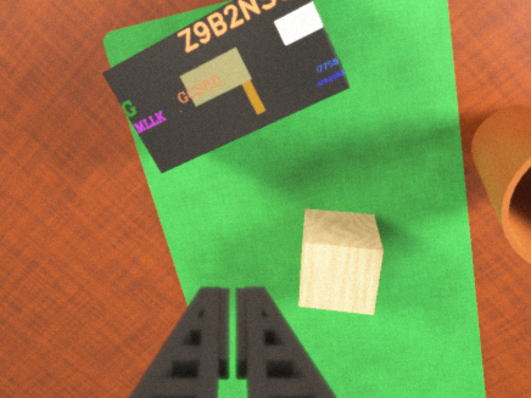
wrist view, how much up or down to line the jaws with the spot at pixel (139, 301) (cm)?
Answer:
21.0 cm down
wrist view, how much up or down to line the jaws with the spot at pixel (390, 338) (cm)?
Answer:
21.6 cm down
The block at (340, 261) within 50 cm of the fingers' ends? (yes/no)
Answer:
yes
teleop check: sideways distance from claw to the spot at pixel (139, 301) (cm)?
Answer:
7.6 cm to the left
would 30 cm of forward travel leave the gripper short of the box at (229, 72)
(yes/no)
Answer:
no
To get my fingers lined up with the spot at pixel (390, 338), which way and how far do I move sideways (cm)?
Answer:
12.0 cm to the right
